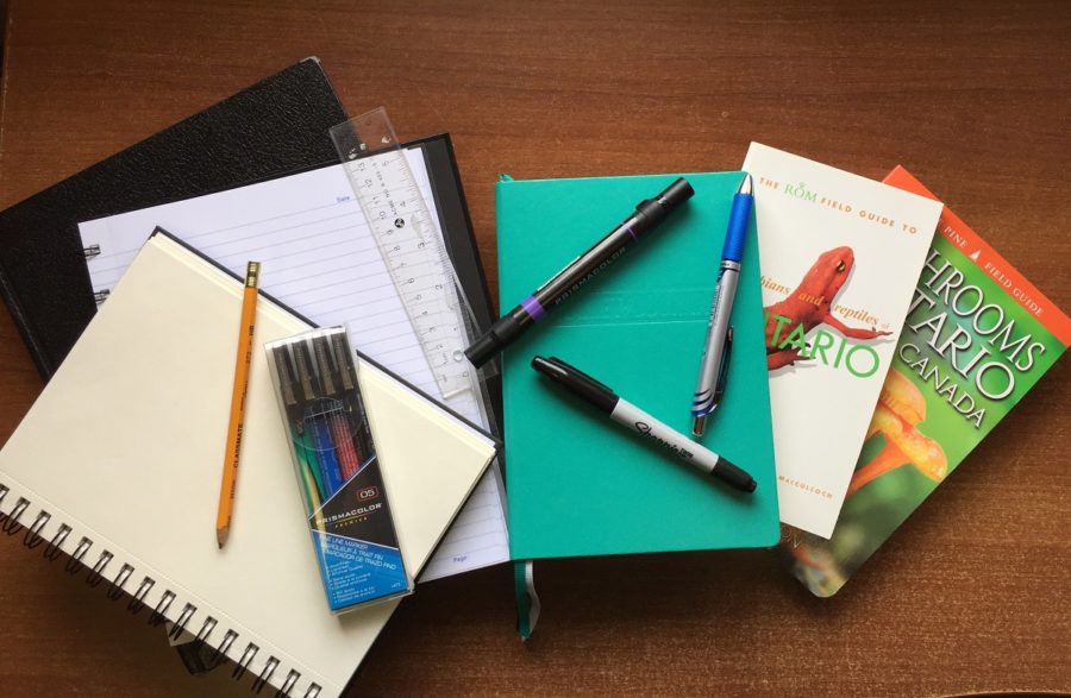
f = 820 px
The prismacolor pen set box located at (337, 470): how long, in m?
0.14 m
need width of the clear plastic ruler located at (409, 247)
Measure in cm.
3 cm
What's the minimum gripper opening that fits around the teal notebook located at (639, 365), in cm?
14 cm
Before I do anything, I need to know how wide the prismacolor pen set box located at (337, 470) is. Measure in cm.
4 cm
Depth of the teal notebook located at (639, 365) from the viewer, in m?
0.44 m
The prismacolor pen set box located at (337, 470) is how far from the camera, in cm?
41 cm
